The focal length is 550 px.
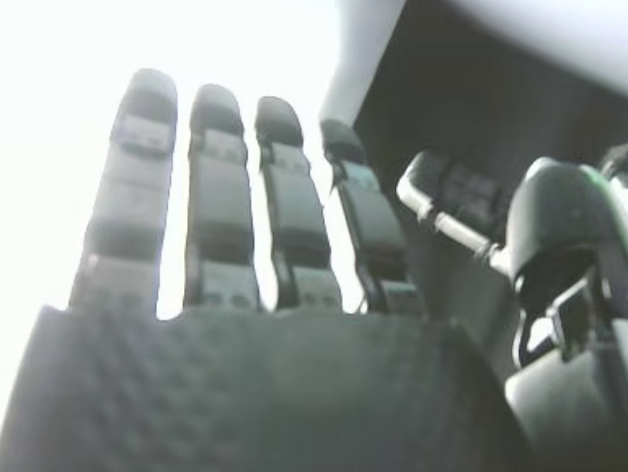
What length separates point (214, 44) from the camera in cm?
54.8

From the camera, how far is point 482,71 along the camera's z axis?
0.805 metres

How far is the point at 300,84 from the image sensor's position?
640 mm

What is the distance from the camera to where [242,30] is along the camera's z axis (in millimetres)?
559

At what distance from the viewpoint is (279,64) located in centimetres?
60.7

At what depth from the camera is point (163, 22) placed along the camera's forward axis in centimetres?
50.9

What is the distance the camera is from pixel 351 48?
66.0 cm

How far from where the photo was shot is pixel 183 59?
0.538 metres

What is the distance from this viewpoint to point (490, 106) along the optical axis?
0.814 metres
